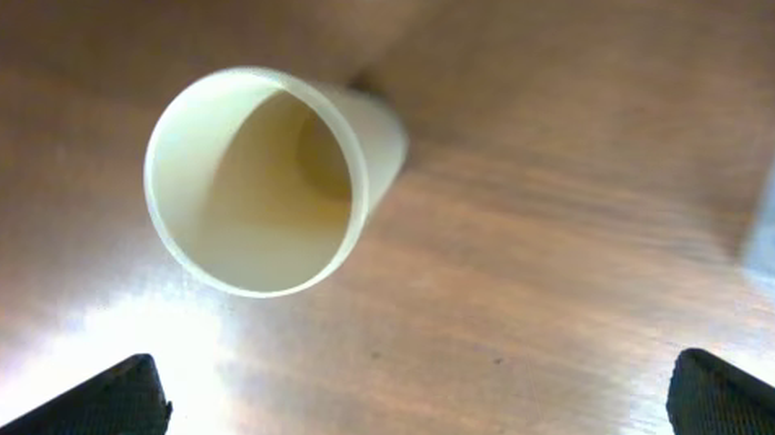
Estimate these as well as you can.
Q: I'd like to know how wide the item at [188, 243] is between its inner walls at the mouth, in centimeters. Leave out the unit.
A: 8.5
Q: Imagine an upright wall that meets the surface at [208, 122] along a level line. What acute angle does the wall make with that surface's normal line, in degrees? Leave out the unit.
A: 86
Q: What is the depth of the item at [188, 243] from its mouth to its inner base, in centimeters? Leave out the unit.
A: 16.3
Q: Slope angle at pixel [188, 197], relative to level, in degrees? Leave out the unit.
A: 83
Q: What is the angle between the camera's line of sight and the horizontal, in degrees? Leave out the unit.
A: 72
